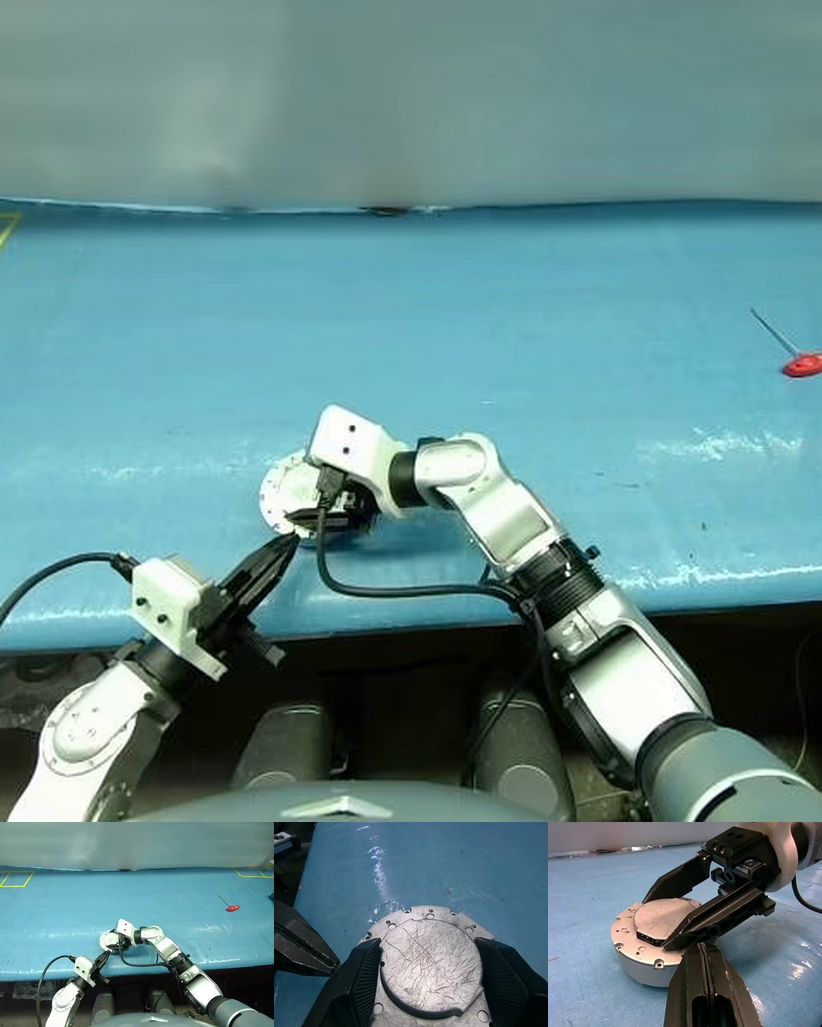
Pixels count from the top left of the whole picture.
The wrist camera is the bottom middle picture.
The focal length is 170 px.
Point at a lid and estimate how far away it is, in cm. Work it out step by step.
Location: (430, 964)
Endpoints: (381, 968), (481, 968)
Apparent span = 481 - 381 = 100 px
Actual span ~ 5.1 cm
Depth = focal length * actual span / apparent span = 170 * 5.1 / 100 = 8.7 cm
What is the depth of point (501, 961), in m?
0.08
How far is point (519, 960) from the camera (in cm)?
7.2
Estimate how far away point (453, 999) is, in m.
0.08
